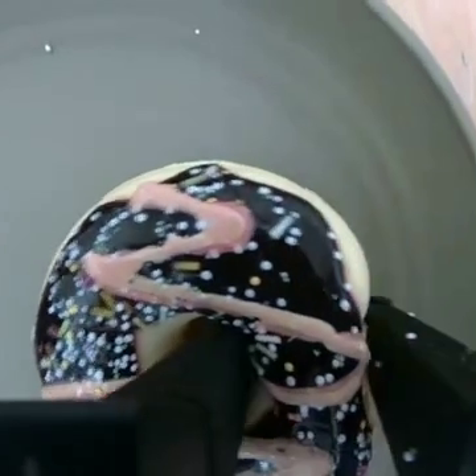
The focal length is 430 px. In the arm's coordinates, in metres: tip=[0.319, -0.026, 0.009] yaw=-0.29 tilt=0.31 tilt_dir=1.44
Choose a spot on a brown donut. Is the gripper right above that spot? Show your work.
Brown donut: pixel (210, 265)
Spot straight below the gripper: (307, 312)
Error right in the picture ~ -0.019 m
Error up in the picture ~ 0.016 m
Picture right, in the arm's axes = (cos(yaw), sin(yaw)) = (cos(-0.29), sin(-0.29)) = (0.958, -0.286)
Picture up, in the arm's axes = (-sin(yaw), cos(yaw)) = (0.286, 0.958)
Move = error right * picture right + error up * picture up = -0.019 * (0.958, -0.286) + 0.016 * (0.286, 0.958) = (-0.014, 0.021) m
Goal = tip + move = (0.319, -0.026) + (-0.014, 0.021) = (0.305, -0.005) m
Length of the move = sqrt((-0.014)**2 + 0.021**2) = 0.025 m
Lined up (within 0.02 m)? 0.025 >= 0.02, so no
